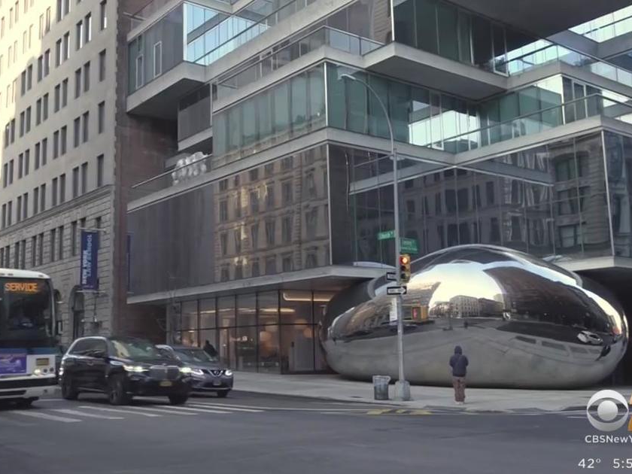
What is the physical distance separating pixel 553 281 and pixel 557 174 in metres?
7.87

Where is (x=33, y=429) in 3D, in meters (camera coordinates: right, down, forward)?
(-5.35, 3.64, 13.67)

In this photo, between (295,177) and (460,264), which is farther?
(295,177)

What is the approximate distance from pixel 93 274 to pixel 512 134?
28.0 m

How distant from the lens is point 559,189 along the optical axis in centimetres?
3070

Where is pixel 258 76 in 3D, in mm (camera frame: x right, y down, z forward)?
(-2912, -8112, 36971)

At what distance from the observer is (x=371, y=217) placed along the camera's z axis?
1275 inches

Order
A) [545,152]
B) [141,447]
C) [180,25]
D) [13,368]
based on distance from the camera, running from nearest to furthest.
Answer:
[141,447] → [13,368] → [545,152] → [180,25]

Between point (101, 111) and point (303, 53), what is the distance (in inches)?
853

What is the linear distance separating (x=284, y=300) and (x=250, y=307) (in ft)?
8.08

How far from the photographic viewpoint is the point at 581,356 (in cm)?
2419

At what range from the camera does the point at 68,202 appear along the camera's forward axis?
172 feet

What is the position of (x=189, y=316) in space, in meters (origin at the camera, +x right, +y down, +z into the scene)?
(-7.18, 4.52, 41.51)

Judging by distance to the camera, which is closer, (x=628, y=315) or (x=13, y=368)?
(x=13, y=368)

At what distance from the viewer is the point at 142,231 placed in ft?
146

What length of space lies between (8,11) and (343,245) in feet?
169

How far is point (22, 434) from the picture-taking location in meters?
12.9

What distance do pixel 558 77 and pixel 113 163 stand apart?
27850mm

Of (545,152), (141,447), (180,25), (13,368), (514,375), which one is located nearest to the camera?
(141,447)

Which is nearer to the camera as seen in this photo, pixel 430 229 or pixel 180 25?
pixel 430 229

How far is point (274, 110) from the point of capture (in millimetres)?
34946

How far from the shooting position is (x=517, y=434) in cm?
1287

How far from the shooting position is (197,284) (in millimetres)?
38609
